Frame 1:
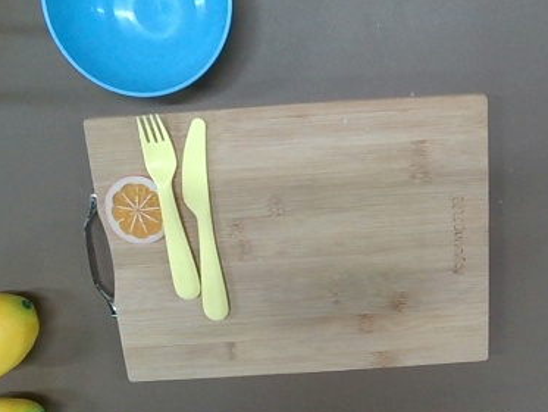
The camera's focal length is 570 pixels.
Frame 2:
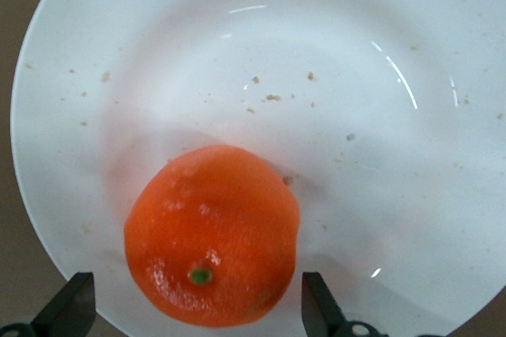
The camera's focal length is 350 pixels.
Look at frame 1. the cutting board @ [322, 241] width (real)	32.3 centimetres.
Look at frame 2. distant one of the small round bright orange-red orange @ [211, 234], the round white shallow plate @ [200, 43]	The round white shallow plate.
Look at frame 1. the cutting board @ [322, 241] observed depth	48.6 centimetres.
